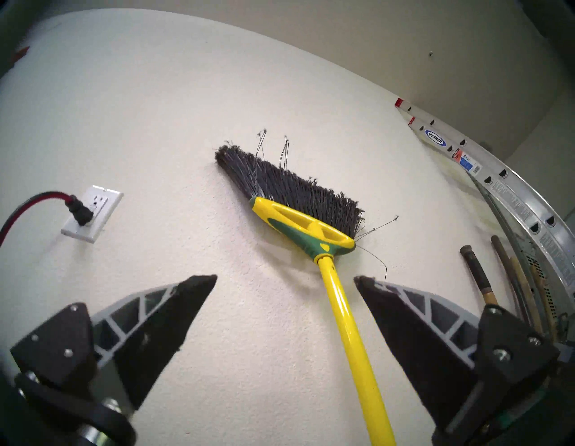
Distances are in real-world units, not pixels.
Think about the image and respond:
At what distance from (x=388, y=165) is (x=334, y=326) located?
0.737m

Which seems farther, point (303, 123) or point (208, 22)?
point (208, 22)

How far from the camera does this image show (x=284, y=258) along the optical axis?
0.435m

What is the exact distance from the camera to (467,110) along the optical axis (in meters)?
1.999

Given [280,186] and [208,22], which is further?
[208,22]

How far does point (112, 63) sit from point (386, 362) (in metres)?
1.274

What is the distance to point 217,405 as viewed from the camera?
25.6 centimetres

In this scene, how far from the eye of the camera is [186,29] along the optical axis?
1.188m

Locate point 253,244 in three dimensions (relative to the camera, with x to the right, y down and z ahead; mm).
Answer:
(-63, 44, 429)

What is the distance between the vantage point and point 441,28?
141.0 cm

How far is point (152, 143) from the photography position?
49.2cm

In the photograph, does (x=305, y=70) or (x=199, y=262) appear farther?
(x=305, y=70)

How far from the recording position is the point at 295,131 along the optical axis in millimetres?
766

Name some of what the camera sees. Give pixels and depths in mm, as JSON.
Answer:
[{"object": "broom", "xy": [342, 311], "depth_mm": 280}]

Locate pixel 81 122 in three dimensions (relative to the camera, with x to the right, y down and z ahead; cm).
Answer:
(-52.5, -25.5, 45.2)

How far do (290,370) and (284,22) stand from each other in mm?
2228

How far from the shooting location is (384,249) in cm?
55.9

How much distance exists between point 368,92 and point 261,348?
1.862 metres
